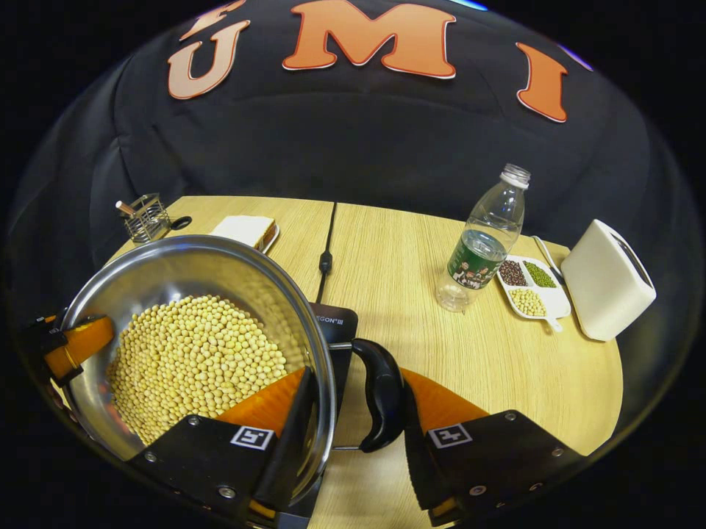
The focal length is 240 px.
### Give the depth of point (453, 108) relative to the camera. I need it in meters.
0.372 meters

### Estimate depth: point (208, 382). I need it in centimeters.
14.9 centimeters

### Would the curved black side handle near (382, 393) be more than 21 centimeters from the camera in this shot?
No

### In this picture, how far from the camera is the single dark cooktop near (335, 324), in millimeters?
226 millimeters

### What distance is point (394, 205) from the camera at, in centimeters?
58.8 centimeters

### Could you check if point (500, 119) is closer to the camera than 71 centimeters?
Yes

